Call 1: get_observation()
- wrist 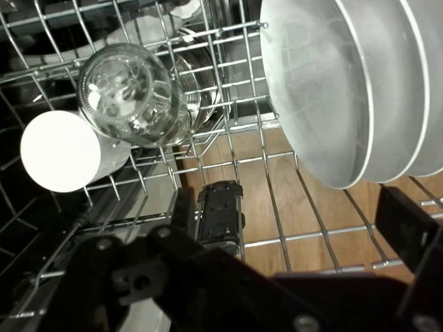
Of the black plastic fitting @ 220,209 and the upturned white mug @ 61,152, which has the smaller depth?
The upturned white mug.
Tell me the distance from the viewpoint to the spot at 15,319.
Around 32.2 centimeters.
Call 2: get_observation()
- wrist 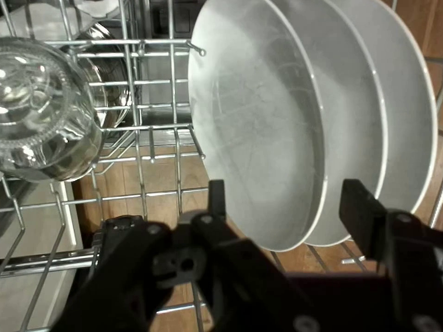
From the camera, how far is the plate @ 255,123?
Around 25.7 centimeters.
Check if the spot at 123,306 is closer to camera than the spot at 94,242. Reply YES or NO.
YES.
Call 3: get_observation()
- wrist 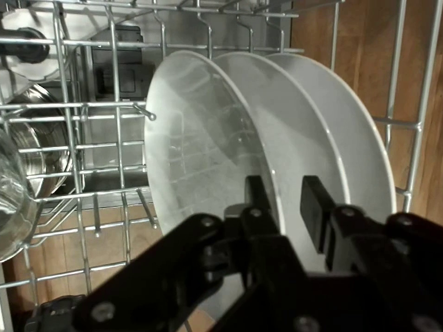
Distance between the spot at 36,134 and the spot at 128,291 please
Around 44.4 centimeters.
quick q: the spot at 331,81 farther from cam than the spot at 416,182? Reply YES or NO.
NO.
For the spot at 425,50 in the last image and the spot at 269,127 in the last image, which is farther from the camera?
The spot at 425,50 in the last image.
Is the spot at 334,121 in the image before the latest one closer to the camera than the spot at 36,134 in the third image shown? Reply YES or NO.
YES.
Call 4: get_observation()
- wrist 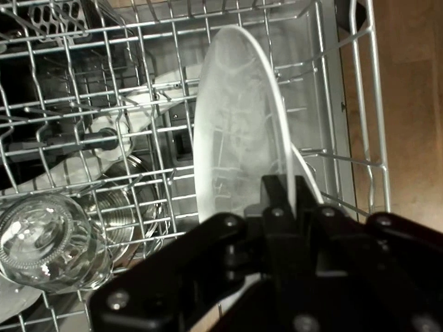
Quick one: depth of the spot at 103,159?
Around 44.1 centimeters.
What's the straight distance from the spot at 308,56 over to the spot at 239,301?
Around 81.0 centimeters.
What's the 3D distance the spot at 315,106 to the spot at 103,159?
Around 54.9 centimeters.
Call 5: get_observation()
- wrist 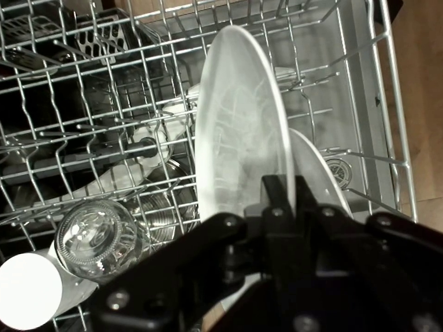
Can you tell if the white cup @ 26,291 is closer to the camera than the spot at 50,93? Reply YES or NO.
YES.
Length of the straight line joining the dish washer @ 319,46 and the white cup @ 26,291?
Around 76.4 centimeters.
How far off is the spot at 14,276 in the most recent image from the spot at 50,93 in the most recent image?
Around 24.7 centimeters.
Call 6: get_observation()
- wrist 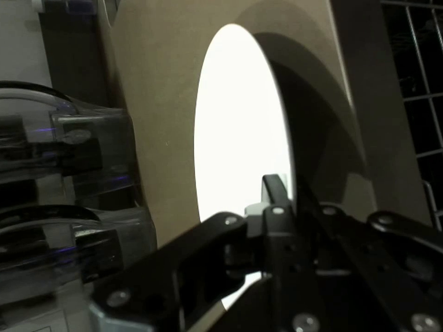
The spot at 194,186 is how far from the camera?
Around 38.4 centimeters.
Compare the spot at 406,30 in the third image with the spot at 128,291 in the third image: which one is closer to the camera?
The spot at 128,291 in the third image.
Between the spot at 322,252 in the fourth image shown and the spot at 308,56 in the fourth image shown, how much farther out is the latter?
Around 69.0 centimeters.
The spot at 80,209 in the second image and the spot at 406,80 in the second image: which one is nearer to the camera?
The spot at 406,80 in the second image.
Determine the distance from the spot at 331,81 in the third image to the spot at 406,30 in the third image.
Around 111.6 centimeters.
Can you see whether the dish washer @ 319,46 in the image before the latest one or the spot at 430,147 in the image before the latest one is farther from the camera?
The spot at 430,147 in the image before the latest one.
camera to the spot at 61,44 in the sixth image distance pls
Around 73.9 centimeters.
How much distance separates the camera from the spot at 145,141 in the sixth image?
Around 54.1 centimeters.
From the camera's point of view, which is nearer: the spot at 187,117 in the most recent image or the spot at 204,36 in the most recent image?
The spot at 204,36 in the most recent image.
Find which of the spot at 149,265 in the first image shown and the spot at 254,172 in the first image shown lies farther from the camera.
The spot at 254,172 in the first image shown.
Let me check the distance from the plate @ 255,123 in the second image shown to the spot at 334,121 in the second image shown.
Around 5.8 centimeters.
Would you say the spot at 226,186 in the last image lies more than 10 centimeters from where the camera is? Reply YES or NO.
YES.
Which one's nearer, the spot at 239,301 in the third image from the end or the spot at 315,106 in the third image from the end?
The spot at 239,301 in the third image from the end.
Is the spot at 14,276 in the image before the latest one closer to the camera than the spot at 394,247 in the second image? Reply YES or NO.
NO.
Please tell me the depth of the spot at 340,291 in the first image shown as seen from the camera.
Around 8.9 centimeters.
